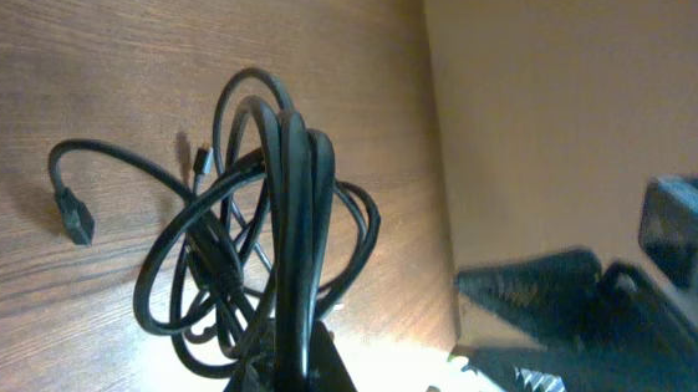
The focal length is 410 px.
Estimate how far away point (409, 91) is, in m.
0.759
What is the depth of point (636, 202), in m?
0.702
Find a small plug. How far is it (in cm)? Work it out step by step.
Pixel: (77, 218)
Opposite edges: (64, 190), (88, 245)
Size in pixels = sqrt((88 - 64)**2 + (245 - 190)**2) = 60 px
Actual size ~ 4.0 cm
Depth = focal length * actual size / size in pixels = 410 * 4.0 / 60 = 27.3 cm
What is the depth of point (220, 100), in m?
0.379
